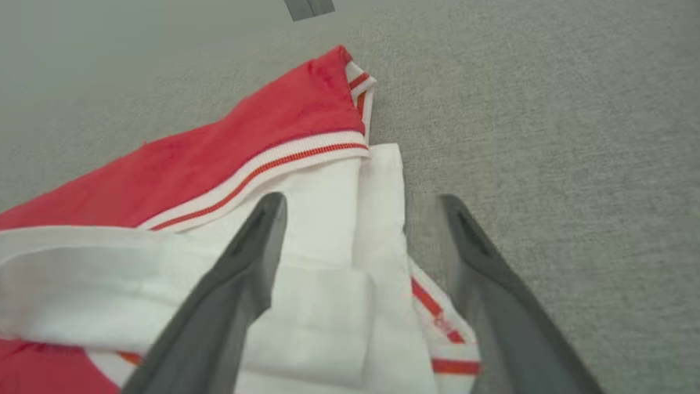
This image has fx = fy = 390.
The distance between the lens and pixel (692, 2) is 19.5 cm.
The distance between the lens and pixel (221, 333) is 7.1 cm.
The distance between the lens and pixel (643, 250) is 12.4 cm.
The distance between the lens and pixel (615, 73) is 17.5 cm.
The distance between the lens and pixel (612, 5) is 21.4 cm.
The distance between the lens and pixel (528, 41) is 21.1 cm.
